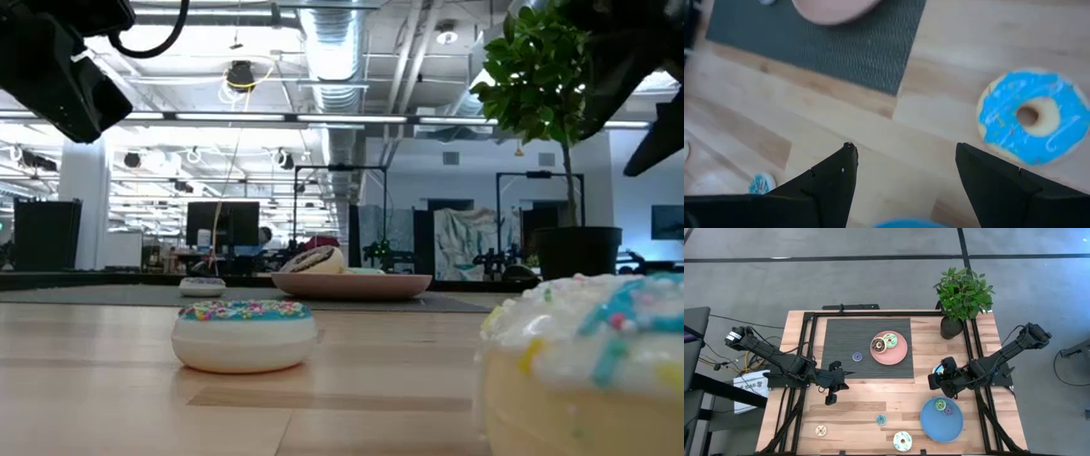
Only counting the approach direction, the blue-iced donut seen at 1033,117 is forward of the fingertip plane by 0.08 meters.
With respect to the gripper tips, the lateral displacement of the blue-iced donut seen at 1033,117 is 0.12 meters right.
